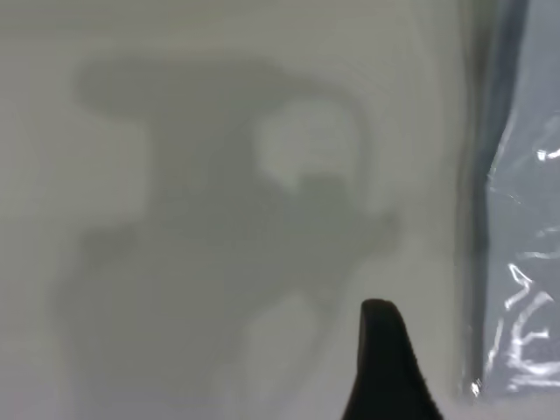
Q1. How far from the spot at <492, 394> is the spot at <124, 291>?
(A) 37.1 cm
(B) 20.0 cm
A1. (B) 20.0 cm

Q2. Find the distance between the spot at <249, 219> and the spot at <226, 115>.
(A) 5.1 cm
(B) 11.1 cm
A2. (A) 5.1 cm

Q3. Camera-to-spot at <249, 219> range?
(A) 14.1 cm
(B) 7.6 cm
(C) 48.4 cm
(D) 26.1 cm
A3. (D) 26.1 cm

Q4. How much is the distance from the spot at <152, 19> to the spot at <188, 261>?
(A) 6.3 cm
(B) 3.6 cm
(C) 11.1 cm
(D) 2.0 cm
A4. (C) 11.1 cm

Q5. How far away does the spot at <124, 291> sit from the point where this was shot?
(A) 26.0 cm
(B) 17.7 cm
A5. (A) 26.0 cm

